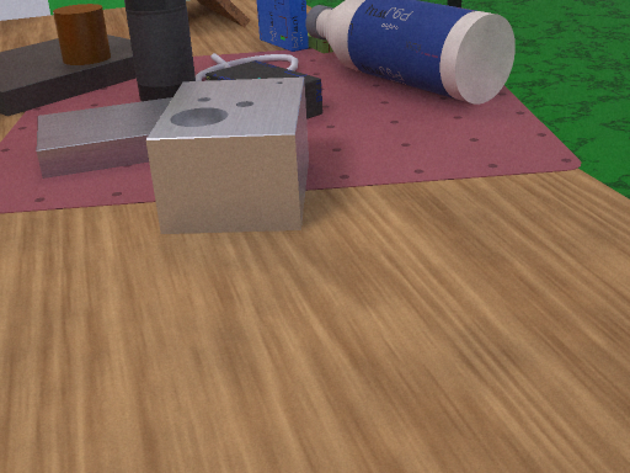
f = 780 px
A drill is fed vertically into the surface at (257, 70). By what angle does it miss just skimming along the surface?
around 90°
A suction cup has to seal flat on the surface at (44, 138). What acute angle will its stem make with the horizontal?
around 90°
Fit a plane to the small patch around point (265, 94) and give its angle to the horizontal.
around 0°
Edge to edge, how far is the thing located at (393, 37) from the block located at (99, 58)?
around 13 cm
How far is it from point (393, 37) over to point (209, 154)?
around 26 cm
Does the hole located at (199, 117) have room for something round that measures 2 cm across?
yes
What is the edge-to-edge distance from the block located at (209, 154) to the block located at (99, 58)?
around 20 cm
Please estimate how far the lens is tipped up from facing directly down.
around 62°
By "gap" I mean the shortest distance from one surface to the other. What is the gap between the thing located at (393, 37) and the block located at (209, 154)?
around 13 cm
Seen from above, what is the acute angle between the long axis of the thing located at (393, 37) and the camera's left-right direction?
around 52°
